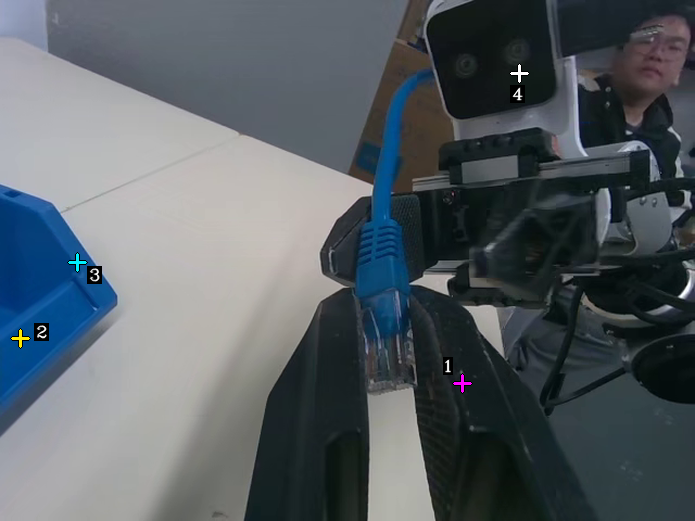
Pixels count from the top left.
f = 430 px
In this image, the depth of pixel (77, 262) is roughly 9.2 in.
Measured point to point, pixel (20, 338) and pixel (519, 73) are 9.3 in apart.
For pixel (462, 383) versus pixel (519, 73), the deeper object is pixel (519, 73).
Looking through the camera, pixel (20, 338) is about 7.6 in away.
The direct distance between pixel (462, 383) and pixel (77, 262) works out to 9.3 in.
